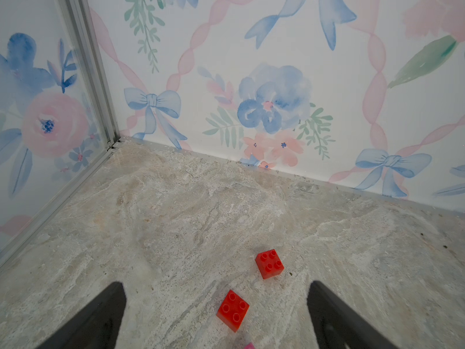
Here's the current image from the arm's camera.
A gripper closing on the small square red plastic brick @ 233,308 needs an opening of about 3.2 centimeters.
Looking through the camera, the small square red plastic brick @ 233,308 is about 25.5 centimeters away.
